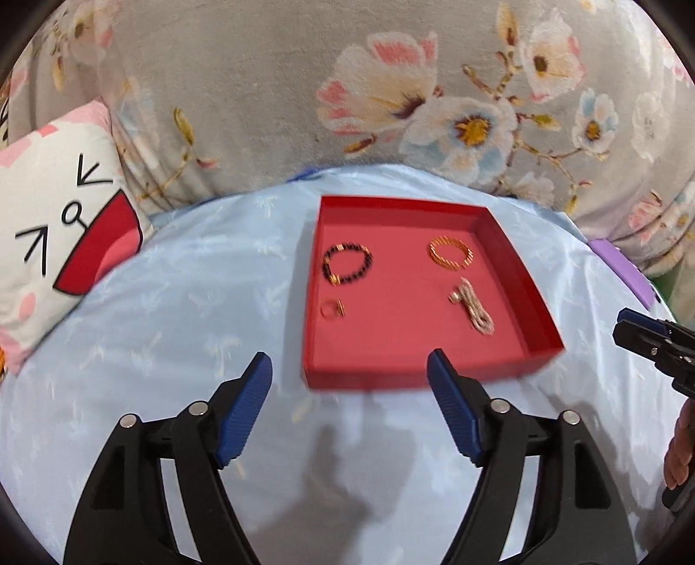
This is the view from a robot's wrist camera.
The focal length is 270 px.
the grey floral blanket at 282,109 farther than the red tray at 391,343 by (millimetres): 81
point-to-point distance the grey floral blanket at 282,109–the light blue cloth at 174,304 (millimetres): 310
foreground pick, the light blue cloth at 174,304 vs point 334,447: point 334,447
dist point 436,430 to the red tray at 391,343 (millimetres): 94
